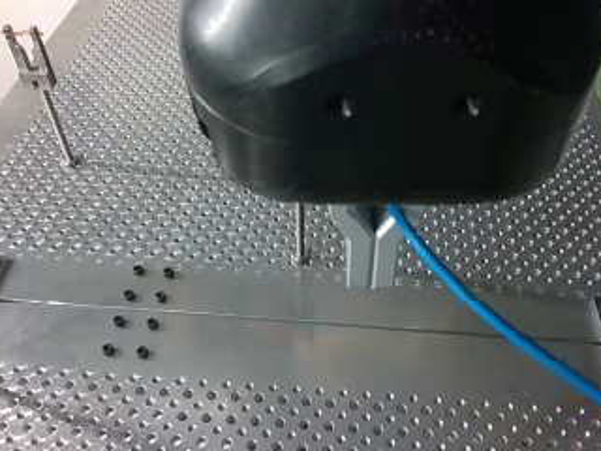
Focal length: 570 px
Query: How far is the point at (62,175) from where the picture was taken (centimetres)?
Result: 67.2 cm
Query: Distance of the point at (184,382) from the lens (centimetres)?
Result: 49.0 cm
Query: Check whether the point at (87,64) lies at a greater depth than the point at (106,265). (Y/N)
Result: Y
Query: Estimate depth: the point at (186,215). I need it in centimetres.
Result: 62.9 cm
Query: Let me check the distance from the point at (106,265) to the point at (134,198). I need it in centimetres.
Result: 9.8 cm
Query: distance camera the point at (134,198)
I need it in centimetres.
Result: 64.7 cm
